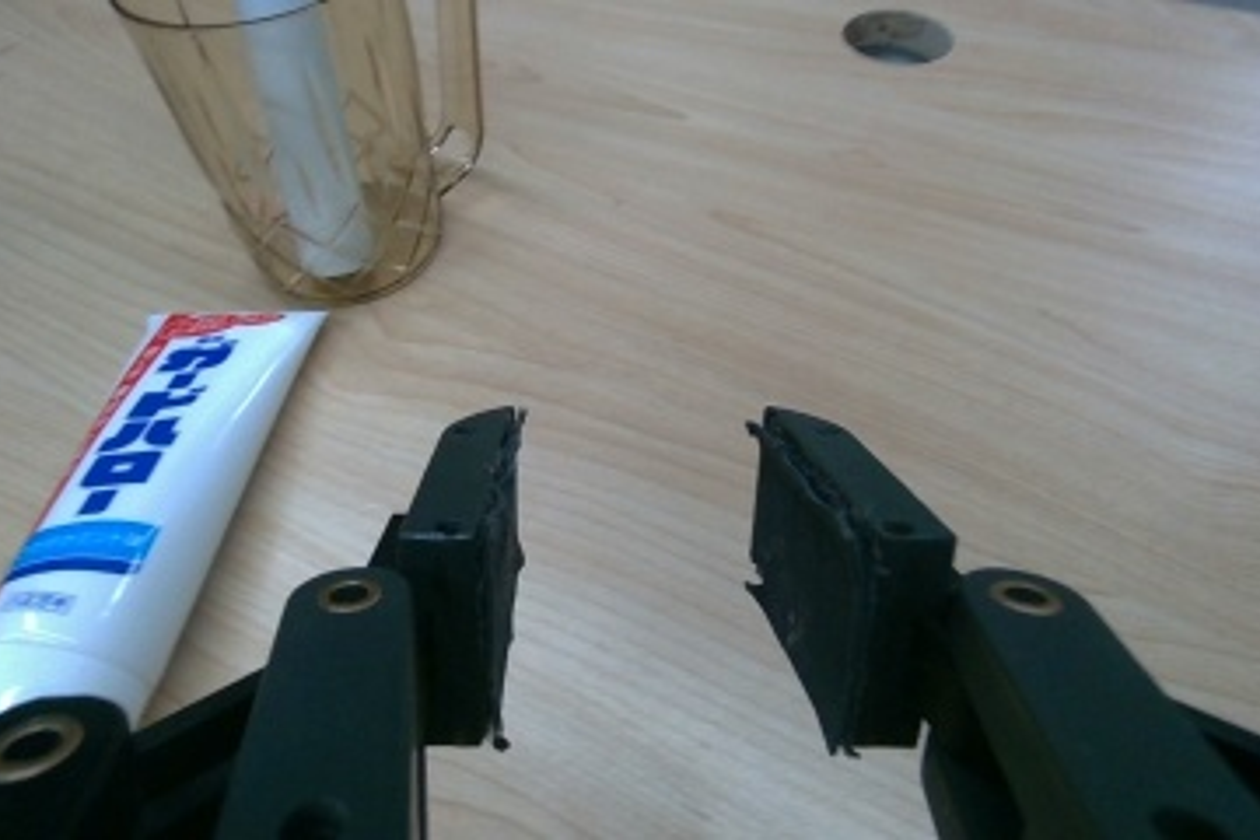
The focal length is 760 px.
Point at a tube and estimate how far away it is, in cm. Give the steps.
Position in the image: (131, 516)
Endpoints: (50, 508), (199, 593)
Span in pixels = √((199 - 50)² + (593 - 508)²) = 172 px
True span ≈ 4.1 cm
Depth = focal length × true span / span in pixels = 760 × 4.1 / 172 = 18.1 cm
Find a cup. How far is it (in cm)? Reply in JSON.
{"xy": [313, 134], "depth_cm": 21.6}
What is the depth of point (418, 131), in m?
0.243
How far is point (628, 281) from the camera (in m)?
0.267
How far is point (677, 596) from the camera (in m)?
0.199
